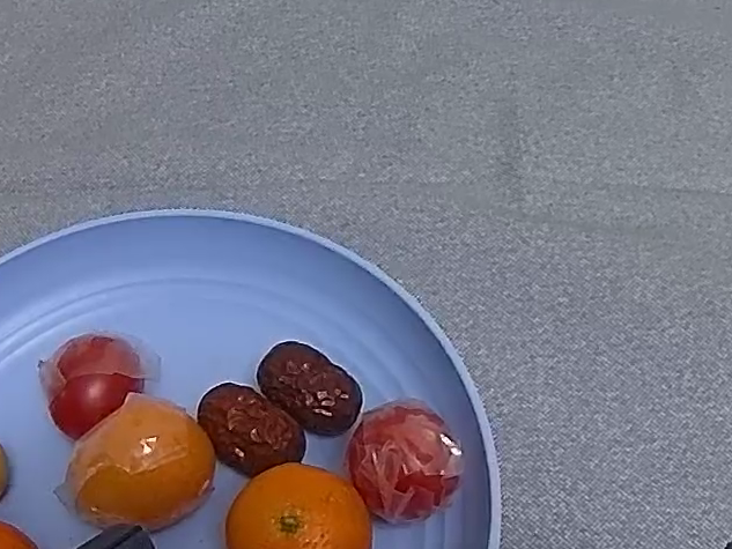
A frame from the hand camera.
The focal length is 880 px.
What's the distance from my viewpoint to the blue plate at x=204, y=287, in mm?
274 millimeters

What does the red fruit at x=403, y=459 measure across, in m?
0.028 meters

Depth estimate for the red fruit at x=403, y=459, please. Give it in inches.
8.6 inches

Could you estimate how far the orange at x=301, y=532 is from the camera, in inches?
8.1 inches

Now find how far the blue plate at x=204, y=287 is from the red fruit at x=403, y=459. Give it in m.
0.099 meters

